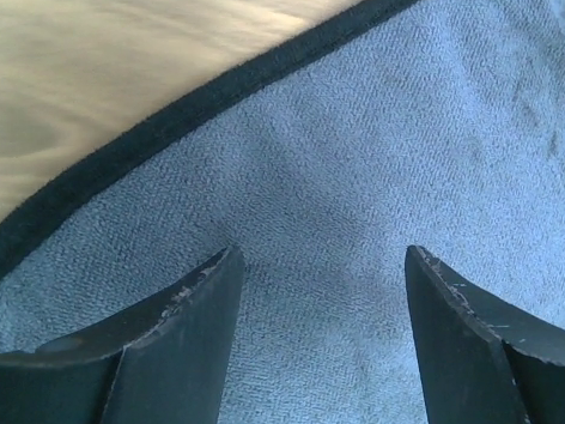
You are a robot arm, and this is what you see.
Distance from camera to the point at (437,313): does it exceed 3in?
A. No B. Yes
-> B.
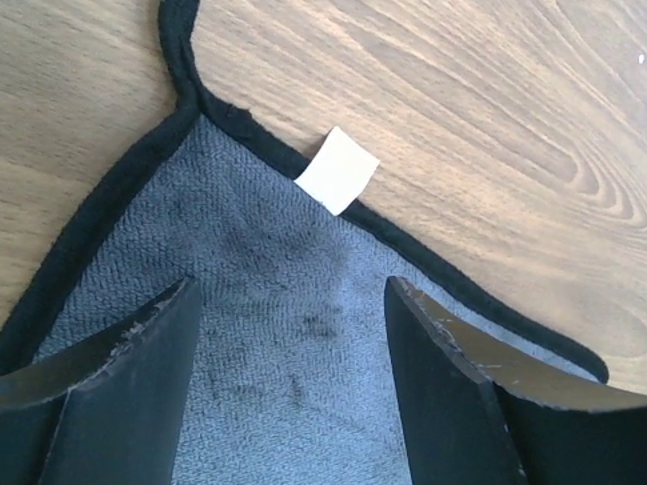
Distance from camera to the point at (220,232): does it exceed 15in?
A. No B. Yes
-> A.
